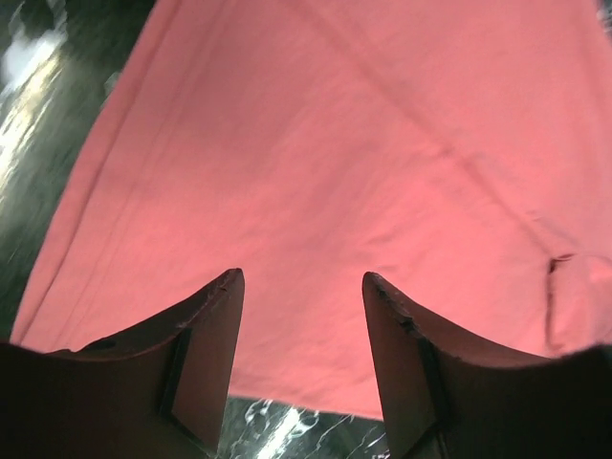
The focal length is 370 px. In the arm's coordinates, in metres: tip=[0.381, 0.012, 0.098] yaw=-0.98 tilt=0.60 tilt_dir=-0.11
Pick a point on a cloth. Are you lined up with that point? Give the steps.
Cloth: at (304, 143)
Spot straight below the gripper: (246, 212)
Gap right in the image ~ 0.036 m
Gap up in the image ~ 0.038 m
Image right, in the arm's axes = (cos(yaw), sin(yaw)) = (cos(-0.98), sin(-0.98)) = (0.557, -0.830)
Image up, in the arm's axes = (-sin(yaw), cos(yaw)) = (0.830, 0.557)
Move = gap right * image right + gap up * image up = 0.036 * (0.557, -0.830) + 0.038 * (0.830, 0.557) = (0.052, -0.009) m
Target = tip + move = (0.381, 0.012) + (0.052, -0.009) = (0.433, 0.003) m
Length of the move = sqrt(0.052**2 + (-0.009)**2) = 0.053 m
Lined up (within 0.02 m)? 0.053 >= 0.02, so no
